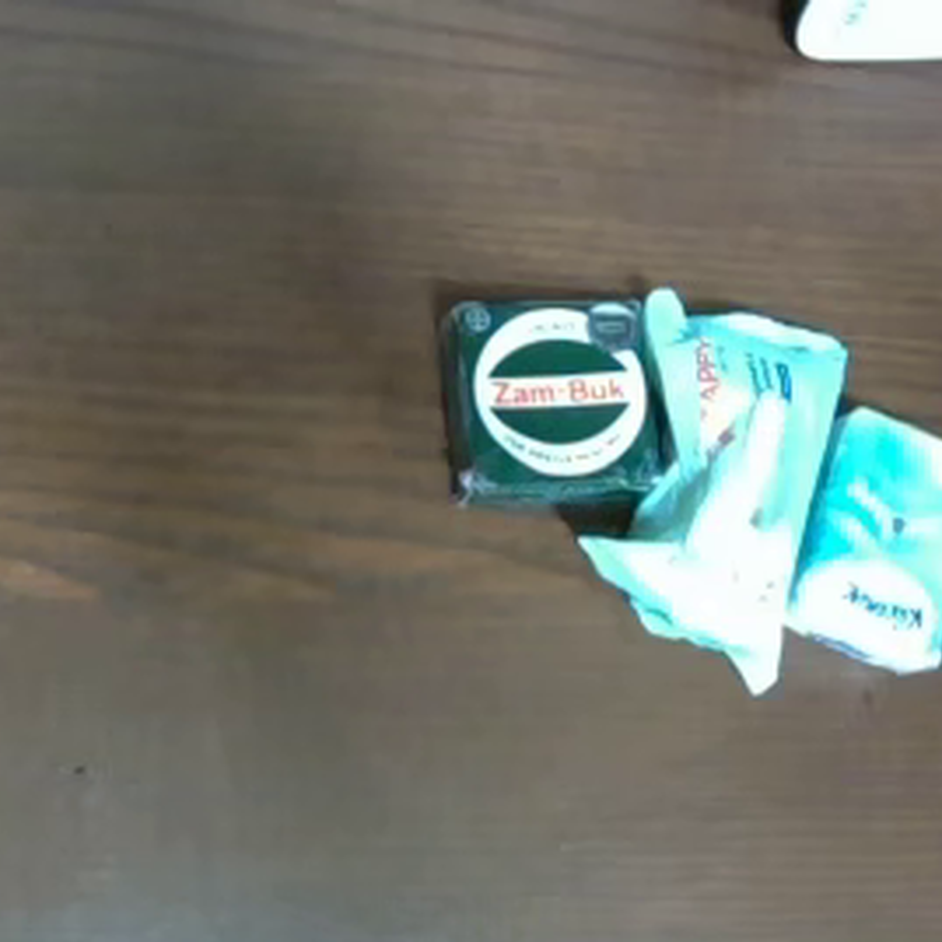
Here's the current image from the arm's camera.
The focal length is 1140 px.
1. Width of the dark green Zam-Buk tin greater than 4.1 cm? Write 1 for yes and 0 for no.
1
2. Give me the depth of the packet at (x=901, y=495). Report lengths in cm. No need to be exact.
36 cm
